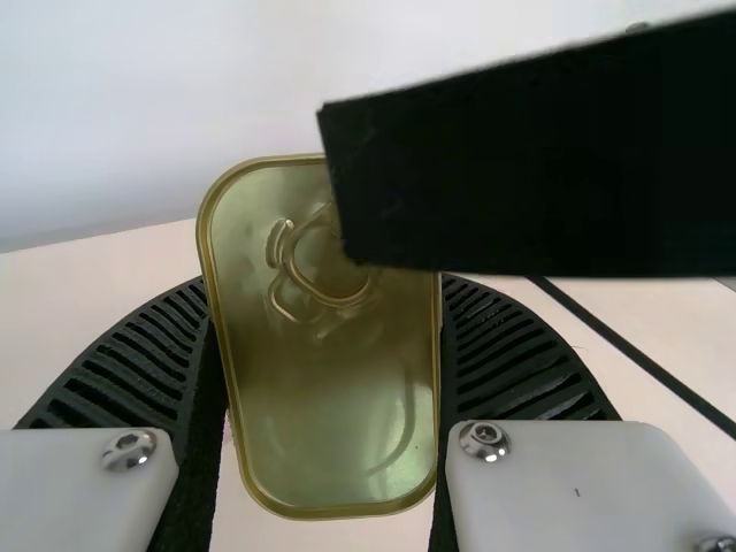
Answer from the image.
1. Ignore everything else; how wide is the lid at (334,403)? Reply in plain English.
Something like 5.0 cm.
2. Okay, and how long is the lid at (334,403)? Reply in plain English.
Probably 8.6 cm.
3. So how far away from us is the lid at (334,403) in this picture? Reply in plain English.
Its depth is about 10.5 cm.
